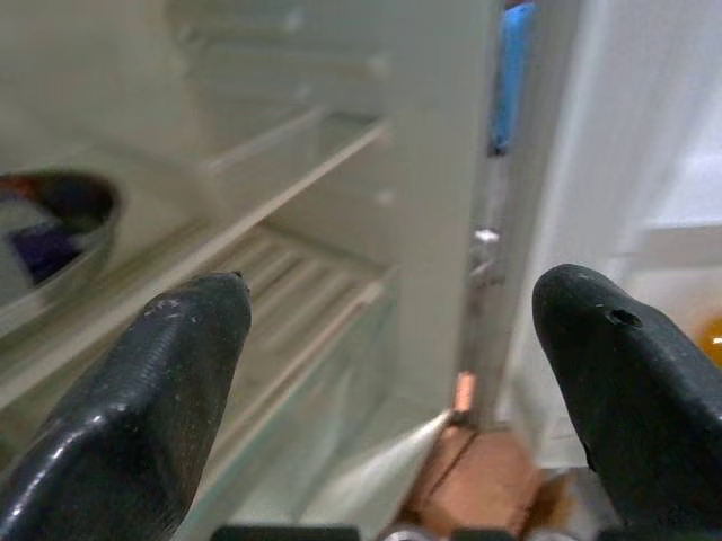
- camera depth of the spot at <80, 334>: 8 inches
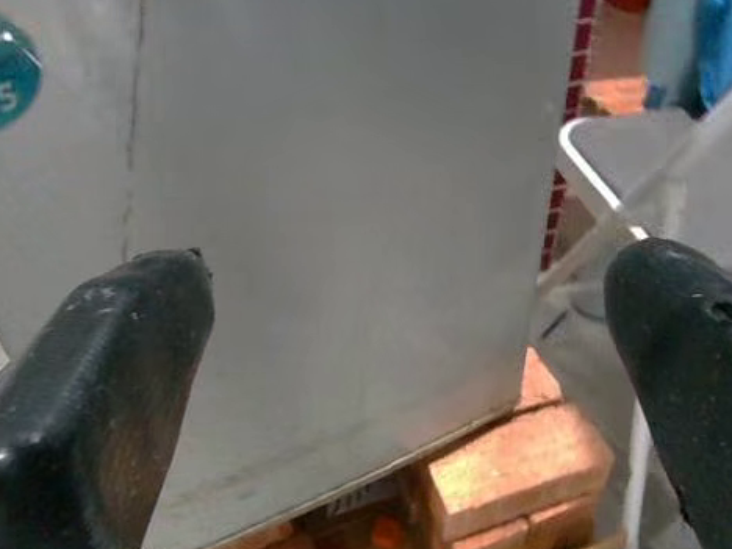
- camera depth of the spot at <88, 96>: 13 inches
